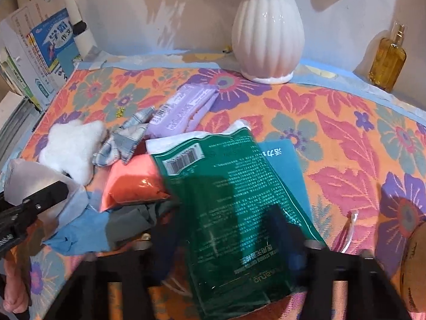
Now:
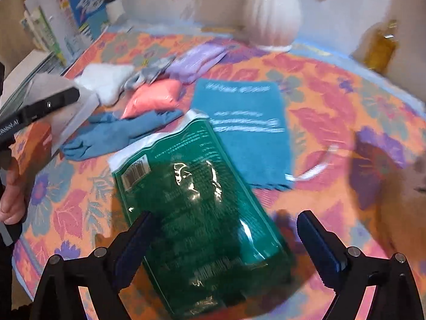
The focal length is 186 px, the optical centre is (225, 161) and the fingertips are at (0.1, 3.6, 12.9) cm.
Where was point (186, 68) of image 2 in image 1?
[171, 128]
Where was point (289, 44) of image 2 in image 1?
[291, 71]
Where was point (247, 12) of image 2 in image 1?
[238, 34]
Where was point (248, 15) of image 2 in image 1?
[240, 38]
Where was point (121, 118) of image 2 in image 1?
[101, 211]
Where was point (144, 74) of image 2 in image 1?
[117, 146]
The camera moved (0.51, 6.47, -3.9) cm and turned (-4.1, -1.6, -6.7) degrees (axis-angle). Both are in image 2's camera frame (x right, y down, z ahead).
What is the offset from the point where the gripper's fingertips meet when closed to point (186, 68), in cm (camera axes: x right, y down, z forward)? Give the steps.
In image 1: (171, 128)
Lens distortion: too large to triangulate
Depth by eye ≈ 19.7 cm
Right of the camera ≈ -4.5 cm
Down from the camera ≈ -10.9 cm
From the fingertips = (right, down, depth) - fingertips = (-4.5, -10.9, 19.7) - (0.1, 3.6, 12.9) = (-4.6, -14.5, 6.8) cm
Is that point where the fingertips would close? no
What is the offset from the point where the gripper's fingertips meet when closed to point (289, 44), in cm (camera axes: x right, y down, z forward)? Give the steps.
In image 1: (291, 71)
Lens distortion: too large to triangulate
Depth by eye ≈ 23.9 cm
Right of the camera ≈ 10.1 cm
Down from the camera ≈ -18.4 cm
From the fingertips = (right, down, depth) - fingertips = (10.1, -18.4, 23.9) - (0.1, 3.6, 12.9) = (10.0, -22.0, 11.0) cm
Is that point where the fingertips would close? no
